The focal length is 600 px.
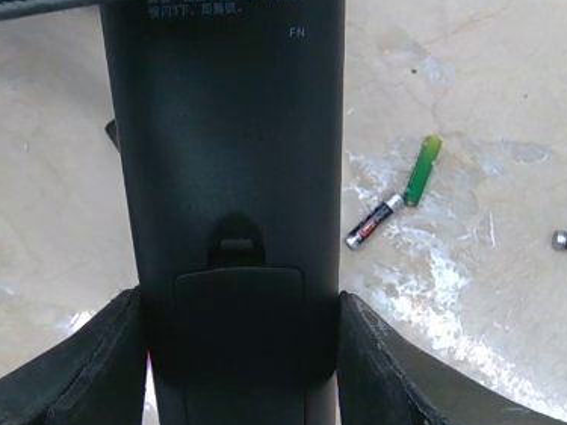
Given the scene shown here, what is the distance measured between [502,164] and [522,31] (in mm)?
90

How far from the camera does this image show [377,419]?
3.72 inches

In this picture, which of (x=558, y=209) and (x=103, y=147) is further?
(x=103, y=147)

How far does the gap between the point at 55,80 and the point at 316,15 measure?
0.368 meters

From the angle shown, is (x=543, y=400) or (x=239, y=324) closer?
(x=239, y=324)

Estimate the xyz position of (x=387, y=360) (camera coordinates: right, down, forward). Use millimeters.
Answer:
(17, 24, 98)

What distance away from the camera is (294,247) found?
0.122 m

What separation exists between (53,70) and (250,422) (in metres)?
0.370

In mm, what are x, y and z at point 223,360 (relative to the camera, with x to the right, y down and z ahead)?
(-13, 32, 128)

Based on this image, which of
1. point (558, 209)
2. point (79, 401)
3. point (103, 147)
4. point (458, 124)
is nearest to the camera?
point (79, 401)

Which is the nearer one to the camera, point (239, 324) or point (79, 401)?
point (79, 401)

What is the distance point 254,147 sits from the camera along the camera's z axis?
114 mm

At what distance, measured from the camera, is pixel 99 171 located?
15.85 inches

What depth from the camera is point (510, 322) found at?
1.107ft

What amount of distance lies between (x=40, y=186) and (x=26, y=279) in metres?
0.065

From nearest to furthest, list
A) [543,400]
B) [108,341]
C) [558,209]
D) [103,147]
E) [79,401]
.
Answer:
[79,401] < [108,341] < [543,400] < [558,209] < [103,147]

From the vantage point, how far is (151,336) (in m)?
0.131

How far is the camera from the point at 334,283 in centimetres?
13.3

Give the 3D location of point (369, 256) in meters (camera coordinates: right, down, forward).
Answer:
(0.051, 0.026, 0.359)

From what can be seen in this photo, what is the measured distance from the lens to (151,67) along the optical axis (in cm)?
10.8

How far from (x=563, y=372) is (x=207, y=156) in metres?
0.287

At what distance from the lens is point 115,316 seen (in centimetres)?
12.2

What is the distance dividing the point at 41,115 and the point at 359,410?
381mm
